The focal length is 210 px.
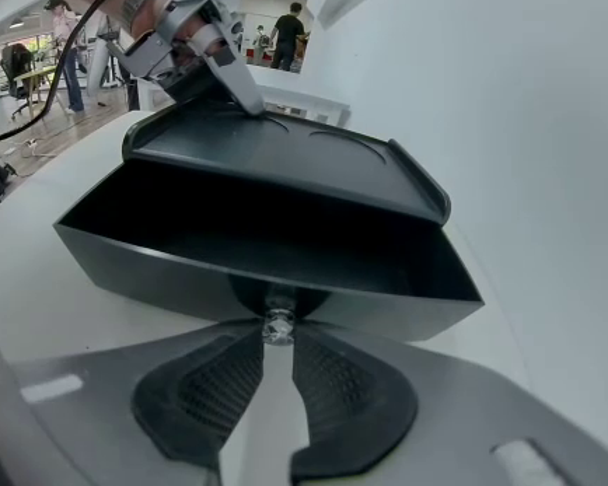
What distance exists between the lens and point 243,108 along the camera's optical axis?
17.9 cm

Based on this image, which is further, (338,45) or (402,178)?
(338,45)

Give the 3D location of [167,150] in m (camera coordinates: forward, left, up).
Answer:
(0.106, 0.084, 0.056)

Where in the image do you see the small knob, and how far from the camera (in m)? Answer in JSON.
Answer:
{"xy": [278, 322], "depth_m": 0.103}

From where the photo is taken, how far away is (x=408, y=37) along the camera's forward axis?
39.7 centimetres

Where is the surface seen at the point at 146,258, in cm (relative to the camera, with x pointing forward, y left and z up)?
(8.8, 7.8, -1.0)

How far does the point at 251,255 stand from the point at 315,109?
0.864 metres

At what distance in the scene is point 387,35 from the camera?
509 millimetres

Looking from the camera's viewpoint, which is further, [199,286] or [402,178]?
[402,178]

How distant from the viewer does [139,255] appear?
8.7 cm

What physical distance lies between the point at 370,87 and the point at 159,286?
860 mm

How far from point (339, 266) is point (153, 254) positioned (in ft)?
0.442

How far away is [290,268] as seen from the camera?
0.161 m

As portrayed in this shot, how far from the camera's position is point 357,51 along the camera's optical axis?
77.4 centimetres

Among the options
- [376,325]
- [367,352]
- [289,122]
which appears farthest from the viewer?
[289,122]

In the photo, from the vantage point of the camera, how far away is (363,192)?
0.133 metres

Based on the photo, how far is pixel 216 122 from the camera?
0.152 m

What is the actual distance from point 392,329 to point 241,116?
0.218 m
